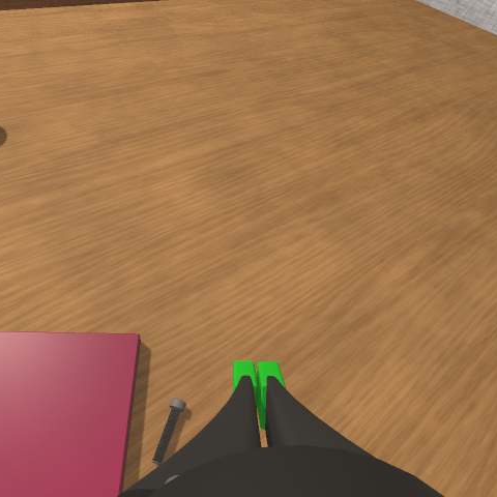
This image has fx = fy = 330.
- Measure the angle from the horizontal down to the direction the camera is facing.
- 50°
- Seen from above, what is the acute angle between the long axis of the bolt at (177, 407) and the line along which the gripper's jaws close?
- 74°
